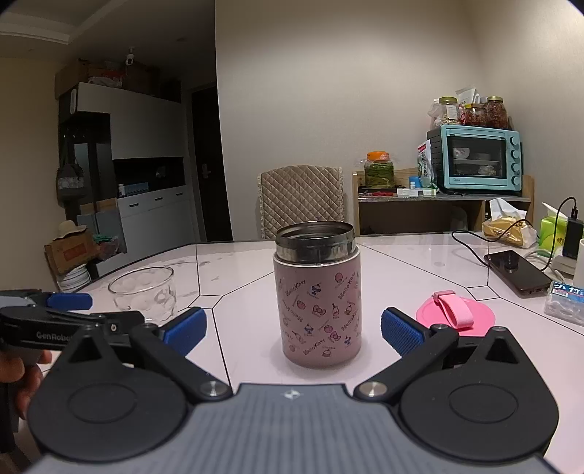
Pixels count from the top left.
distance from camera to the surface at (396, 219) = 1.3 meters.
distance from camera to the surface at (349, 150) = 1.4 meters.
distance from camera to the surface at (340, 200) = 1.3 meters.
